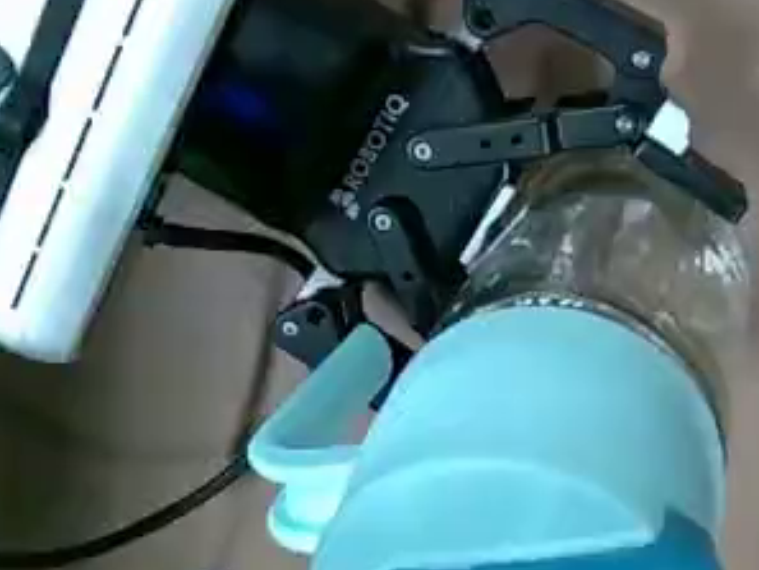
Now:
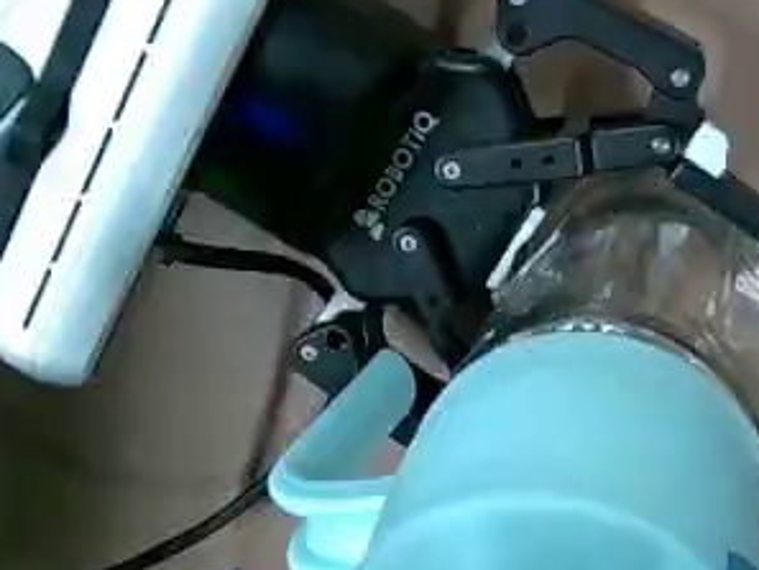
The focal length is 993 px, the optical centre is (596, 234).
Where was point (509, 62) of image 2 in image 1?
[477, 46]
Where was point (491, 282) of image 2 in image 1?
[464, 257]
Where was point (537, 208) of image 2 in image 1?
[507, 186]
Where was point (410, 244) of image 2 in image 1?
[384, 222]
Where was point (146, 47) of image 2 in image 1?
[122, 40]
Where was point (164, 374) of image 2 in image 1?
[152, 351]
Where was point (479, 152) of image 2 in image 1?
[449, 132]
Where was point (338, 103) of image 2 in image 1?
[311, 88]
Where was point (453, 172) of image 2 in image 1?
[425, 153]
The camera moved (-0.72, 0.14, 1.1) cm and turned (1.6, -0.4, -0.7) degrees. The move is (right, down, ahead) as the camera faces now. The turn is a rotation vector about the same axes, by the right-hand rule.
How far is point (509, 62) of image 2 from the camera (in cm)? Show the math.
Match in image 1: (477, 46)
Lens distortion: small
With the camera's turn undone = (477, 46) rotated by (-1.6, 0.4, 0.7) degrees = (487, 73)
Parallax in x = 487 - 509 = -22 px
Pixels from centre = 487 - 596 = -109 px
Depth = (focal length · move right - pixels from centre · move ahead) / parallax = (993 · (-0.72) - (-109) · 1.1) / (-22) = (-714.96 - (-119.9)) / (-22) = -595.06 / (-22) = 27.0 cm
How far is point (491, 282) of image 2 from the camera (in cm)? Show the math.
Match in image 1: (464, 257)
Lens distortion: small
With the camera's turn undone = (464, 257) rotated by (-1.6, 0.4, 0.7) degrees = (470, 283)
Parallax in x = 470 - 491 = -21 px
Pixels from centre = 470 - 596 = -126 px
Depth = (focal length · move right - pixels from centre · move ahead) / parallax = (993 · (-0.72) - (-126) · 1.1) / (-21) = (-714.96 - (-138.6)) / (-21) = -576.36 / (-21) = 27.4 cm
